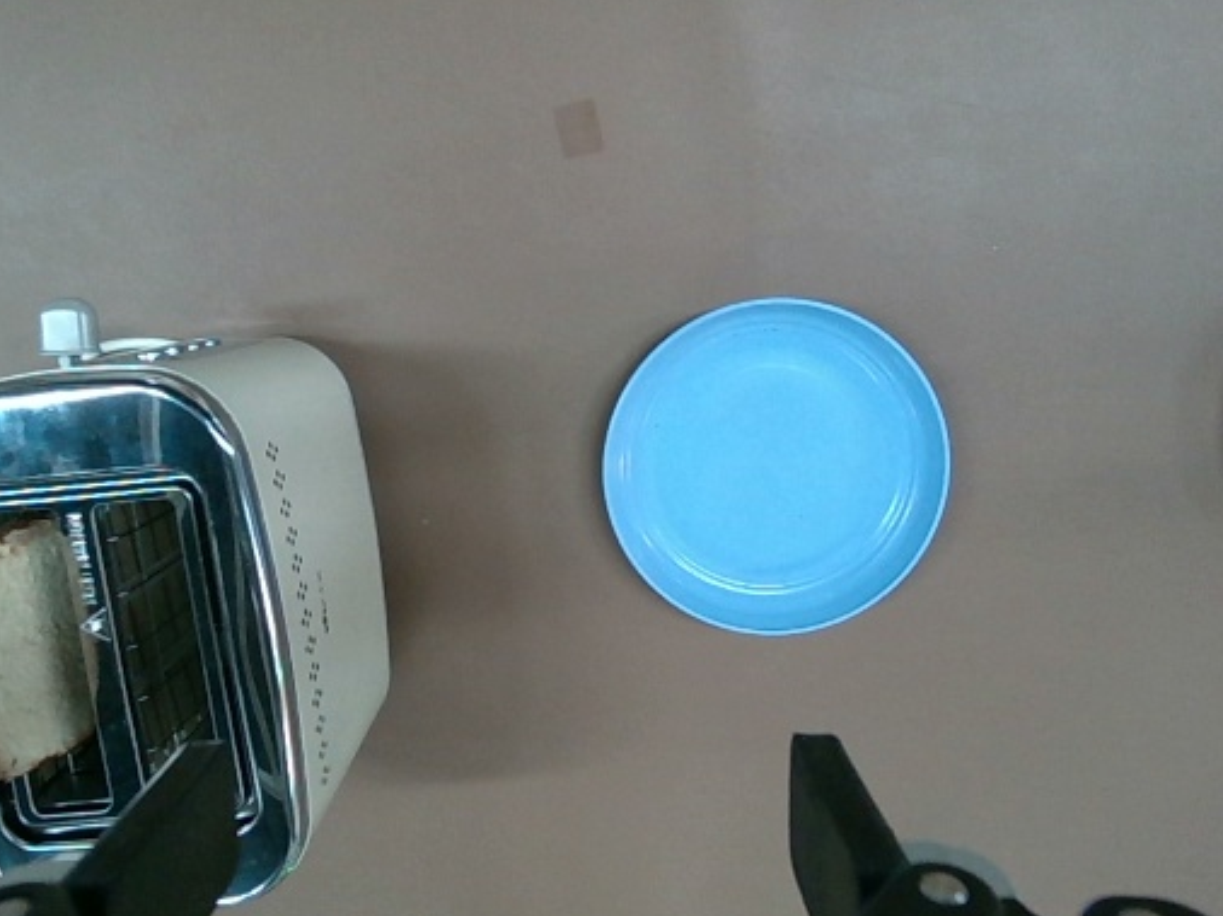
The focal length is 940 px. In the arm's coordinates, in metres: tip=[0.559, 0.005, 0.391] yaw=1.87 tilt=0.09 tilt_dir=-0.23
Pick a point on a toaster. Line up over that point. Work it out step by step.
Toaster: at (196, 465)
Where the gripper would land: (593, 393)
Error right in the image ≈ -0.158 m
Error up in the image ≈ 0.002 m
Image right, in the arm's axes = (cos(yaw), sin(yaw)) = (cos(1.87), sin(1.87)) = (-0.295, 0.956)
Image up, in the arm's axes = (-sin(yaw), cos(yaw)) = (-0.956, -0.295)
Move = error right × image right + error up × image up = -0.158 × (-0.295, 0.956) + 0.002 × (-0.956, -0.295) = (0.045, -0.152) m
New position = tip + move = (0.559, 0.005) + (0.045, -0.152) = (0.604, -0.147) m
Distance to move = √(0.045² + (-0.152)²) = 0.159 m
Lined up already (within 0.02 m)? 0.159 ≥ 0.02, so no
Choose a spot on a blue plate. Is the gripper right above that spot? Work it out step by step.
Blue plate: at (777, 458)
Where the gripper would land: (593, 393)
Error right in the image ≈ 0.107 m
Error up in the image ≈ -0.038 m
Image right, in the arm's axes = (cos(yaw), sin(yaw)) = (cos(1.87), sin(1.87)) = (-0.295, 0.956)
Image up, in the arm's axes = (-sin(yaw), cos(yaw)) = (-0.956, -0.295)
Move = error right × image right + error up × image up = 0.107 × (-0.295, 0.956) + (-0.038) × (-0.956, -0.295) = (0.005, 0.114) m
New position = tip + move = (0.559, 0.005) + (0.005, 0.114) = (0.564, 0.119) m
Distance to move = √(0.005² + 0.114²) = 0.114 m
Lined up (within 0.02 m)? 0.114 ≥ 0.02, so no
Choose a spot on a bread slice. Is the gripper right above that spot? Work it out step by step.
Bread slice: at (3, 668)
Where the gripper would land: (593, 393)
Error right in the image ≈ -0.234 m
Error up in the image ≈ -0.076 m
Image right, in the arm's axes = (cos(yaw), sin(yaw)) = (cos(1.87), sin(1.87)) = (-0.295, 0.956)
Image up, in the arm's axes = (-sin(yaw), cos(yaw)) = (-0.956, -0.295)
Move = error right × image right + error up × image up = -0.234 × (-0.295, 0.956) + (-0.076) × (-0.956, -0.295) = (0.142, -0.201) m
New position = tip + move = (0.559, 0.005) + (0.142, -0.201) = (0.701, -0.196) m
Distance to move = √(0.142² + (-0.201)²) = 0.246 m
Lined up (within 0.02 m)? 0.246 ≥ 0.02, so no
